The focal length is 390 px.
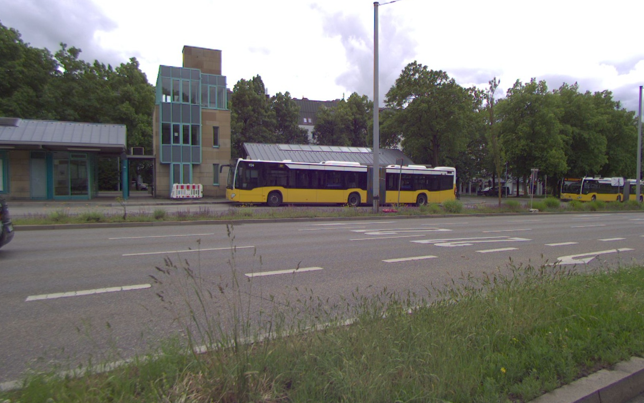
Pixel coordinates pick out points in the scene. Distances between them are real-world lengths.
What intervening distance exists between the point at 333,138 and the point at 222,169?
30.7 m

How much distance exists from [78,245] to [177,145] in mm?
18577

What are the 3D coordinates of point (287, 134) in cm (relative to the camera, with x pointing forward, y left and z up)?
(6027, 535, 989)

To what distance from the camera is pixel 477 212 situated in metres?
23.9

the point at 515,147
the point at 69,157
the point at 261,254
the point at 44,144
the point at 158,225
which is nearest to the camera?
the point at 261,254

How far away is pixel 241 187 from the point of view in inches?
967

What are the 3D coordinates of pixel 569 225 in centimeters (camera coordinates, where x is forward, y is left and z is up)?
(1676, -1052, -96)

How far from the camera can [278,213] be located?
1776cm

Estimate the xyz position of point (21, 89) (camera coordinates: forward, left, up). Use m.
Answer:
(36.66, 28.37, 10.13)

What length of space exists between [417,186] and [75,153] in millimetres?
25477

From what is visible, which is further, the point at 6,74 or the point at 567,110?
the point at 567,110

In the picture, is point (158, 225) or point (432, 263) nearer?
point (432, 263)

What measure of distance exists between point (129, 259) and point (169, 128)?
20889 mm

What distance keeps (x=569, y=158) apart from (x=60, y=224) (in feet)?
203

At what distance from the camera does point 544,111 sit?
165ft

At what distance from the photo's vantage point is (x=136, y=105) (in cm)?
4453

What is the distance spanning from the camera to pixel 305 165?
26364 mm

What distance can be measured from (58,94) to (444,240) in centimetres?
4321

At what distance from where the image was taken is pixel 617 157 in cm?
5413

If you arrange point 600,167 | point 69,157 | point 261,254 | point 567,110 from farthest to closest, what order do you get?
1. point 600,167
2. point 567,110
3. point 69,157
4. point 261,254

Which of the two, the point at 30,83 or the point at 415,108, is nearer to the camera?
the point at 415,108

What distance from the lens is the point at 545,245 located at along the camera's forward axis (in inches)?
413

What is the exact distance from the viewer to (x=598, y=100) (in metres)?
56.8
